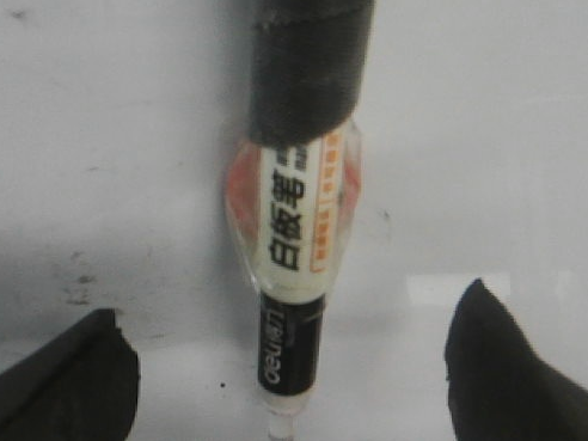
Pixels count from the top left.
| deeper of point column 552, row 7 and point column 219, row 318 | point column 219, row 318 |
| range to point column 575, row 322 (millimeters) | 167 |
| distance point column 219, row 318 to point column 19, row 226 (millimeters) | 54 |
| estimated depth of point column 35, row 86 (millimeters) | 121 |
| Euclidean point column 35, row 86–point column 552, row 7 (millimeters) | 108 |
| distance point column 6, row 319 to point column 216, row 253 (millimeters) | 58 |
